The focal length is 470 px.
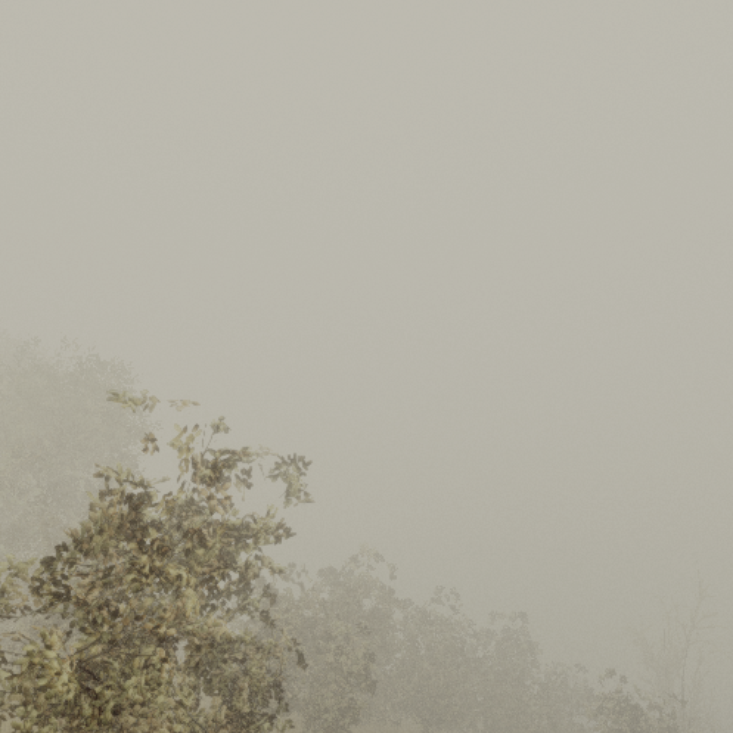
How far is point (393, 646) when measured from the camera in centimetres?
2178

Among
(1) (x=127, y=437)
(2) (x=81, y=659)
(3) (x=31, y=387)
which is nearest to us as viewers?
(2) (x=81, y=659)

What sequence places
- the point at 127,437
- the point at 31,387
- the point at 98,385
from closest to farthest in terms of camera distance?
the point at 31,387, the point at 98,385, the point at 127,437

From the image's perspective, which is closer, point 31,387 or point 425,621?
point 31,387

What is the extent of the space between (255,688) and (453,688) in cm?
1980

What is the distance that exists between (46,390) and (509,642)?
2663cm

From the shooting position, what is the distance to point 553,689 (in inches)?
1091

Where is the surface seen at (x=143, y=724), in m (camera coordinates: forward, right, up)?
(4.91, -2.59, -4.19)

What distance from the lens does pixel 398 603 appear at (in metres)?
20.3

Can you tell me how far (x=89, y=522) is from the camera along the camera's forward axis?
4.42m

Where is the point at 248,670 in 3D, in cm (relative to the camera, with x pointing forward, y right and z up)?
(776, -211, -545)

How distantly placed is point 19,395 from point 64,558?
54.0 ft

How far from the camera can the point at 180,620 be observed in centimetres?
577

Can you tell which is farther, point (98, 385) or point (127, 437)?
point (127, 437)

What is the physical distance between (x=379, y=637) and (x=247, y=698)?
15433 mm

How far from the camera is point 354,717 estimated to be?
1431 cm

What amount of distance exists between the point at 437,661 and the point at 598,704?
7057 millimetres

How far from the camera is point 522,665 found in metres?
24.6

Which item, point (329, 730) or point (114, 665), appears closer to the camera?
point (114, 665)

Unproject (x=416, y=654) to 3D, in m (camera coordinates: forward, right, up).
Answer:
(22.18, 2.37, -14.27)

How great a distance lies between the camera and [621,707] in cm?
1859

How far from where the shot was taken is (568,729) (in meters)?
25.9

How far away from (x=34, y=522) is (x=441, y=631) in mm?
18450
